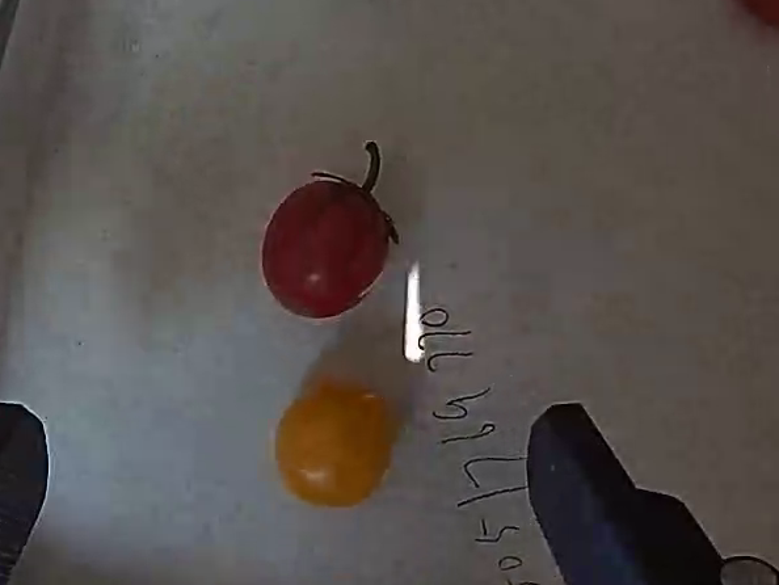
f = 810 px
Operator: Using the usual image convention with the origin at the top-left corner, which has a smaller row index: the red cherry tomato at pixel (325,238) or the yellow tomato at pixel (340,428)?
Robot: The red cherry tomato.
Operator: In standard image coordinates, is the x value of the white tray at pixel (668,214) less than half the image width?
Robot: No.
